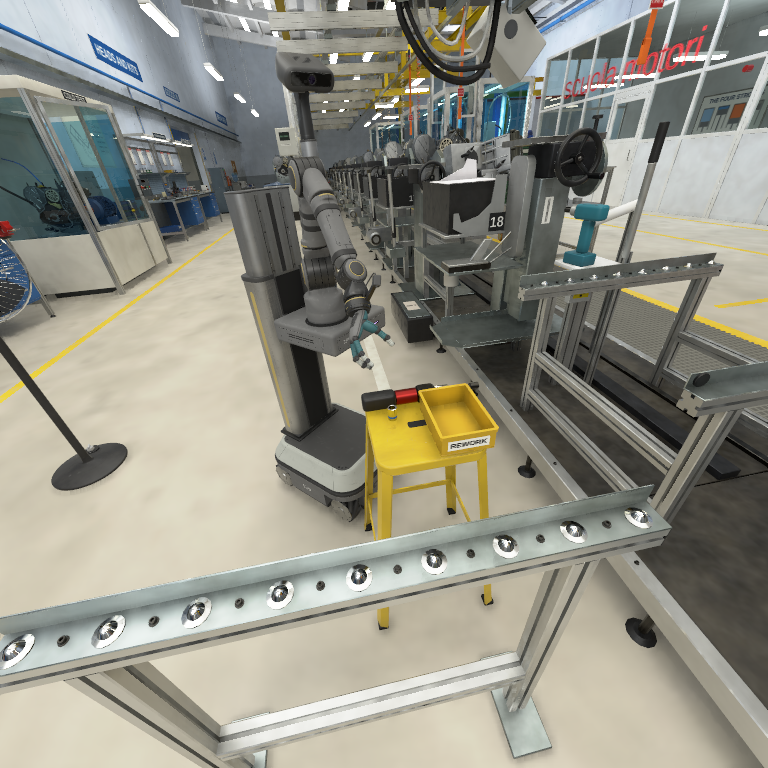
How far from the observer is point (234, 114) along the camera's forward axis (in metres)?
18.302

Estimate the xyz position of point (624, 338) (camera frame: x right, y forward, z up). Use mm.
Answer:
(1823, 2564, 345)

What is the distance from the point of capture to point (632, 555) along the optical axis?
1005mm

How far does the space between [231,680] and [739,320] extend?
395.3 cm

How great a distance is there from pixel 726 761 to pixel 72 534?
2228 millimetres

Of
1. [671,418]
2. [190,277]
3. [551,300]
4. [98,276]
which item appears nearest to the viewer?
[551,300]

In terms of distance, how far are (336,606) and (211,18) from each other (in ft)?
75.541

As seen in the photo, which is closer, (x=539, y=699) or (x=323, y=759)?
(x=323, y=759)

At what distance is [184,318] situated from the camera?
3.578 meters

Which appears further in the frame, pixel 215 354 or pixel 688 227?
pixel 688 227

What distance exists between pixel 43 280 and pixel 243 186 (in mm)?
15788

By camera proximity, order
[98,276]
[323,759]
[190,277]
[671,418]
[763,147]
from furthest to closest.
[763,147] > [190,277] > [98,276] > [671,418] > [323,759]

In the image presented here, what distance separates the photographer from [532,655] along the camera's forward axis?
0.688 meters

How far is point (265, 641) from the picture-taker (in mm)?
1057

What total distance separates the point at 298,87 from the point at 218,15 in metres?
21.168

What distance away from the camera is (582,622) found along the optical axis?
3.430 feet

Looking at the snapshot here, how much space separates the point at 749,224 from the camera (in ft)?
18.526

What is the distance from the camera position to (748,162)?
560.7 cm

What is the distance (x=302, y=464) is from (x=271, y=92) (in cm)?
2376.6

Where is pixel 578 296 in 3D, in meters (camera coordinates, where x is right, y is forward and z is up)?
(0.819, 1.425, 0.369)

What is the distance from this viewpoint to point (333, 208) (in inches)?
33.31

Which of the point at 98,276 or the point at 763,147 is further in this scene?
the point at 763,147

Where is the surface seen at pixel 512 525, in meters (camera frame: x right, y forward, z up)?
(0.189, 0.497, -0.208)
